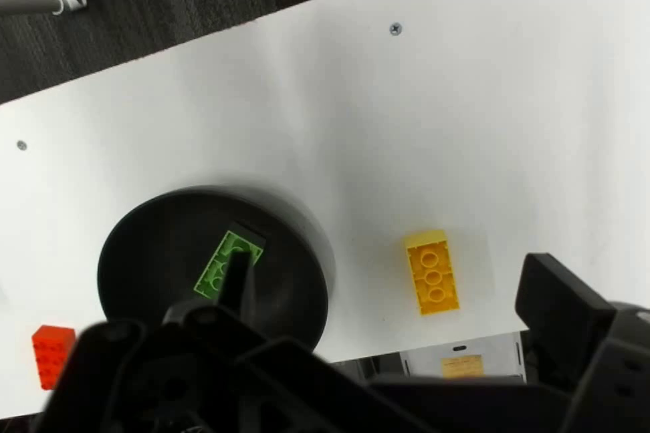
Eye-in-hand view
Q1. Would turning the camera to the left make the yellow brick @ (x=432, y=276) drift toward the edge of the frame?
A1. yes

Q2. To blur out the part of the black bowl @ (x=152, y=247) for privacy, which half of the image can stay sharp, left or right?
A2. right

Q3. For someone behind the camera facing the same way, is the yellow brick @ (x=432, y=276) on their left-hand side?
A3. no

